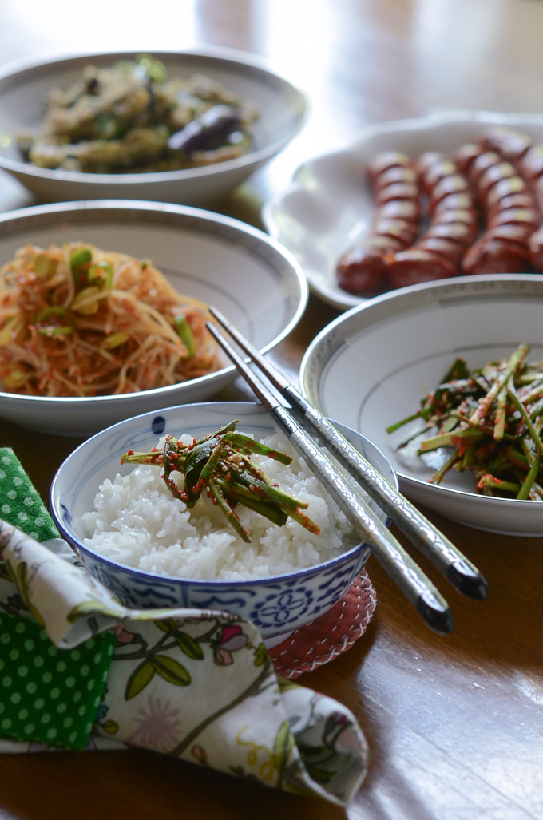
Prompt: Work out how far the bowl of white rice near 201,535 is from the camera's viewpoint.
Response: 423 millimetres, roughly.

Prompt: How far does the metal chopstick near 353,507 lie from the point of view of this shot?
Response: The depth is 404 millimetres.

Prompt: What's the distance to the red crochet coaster from the camera position?
Response: 434 millimetres or so.

Prompt: Report the depth value at the pair of stainless steel chopsticks.
Response: Roughly 406 millimetres.

Prompt: Is the distance from the camera to the point at 192,687 greater than the distance to the point at 152,429?
Response: No.

Prompt: From where this photo was taken, how far away is the point at 55,596?
Response: Roughly 380 millimetres from the viewpoint.

Prompt: Give me the range from the camera to the point at 13,694.
Response: About 393 millimetres from the camera.

Prompt: Please determine how far apart the pair of stainless steel chopsticks near 355,502 and the bowl of white rice near 201,535 are.
Response: The distance is about 60 millimetres.

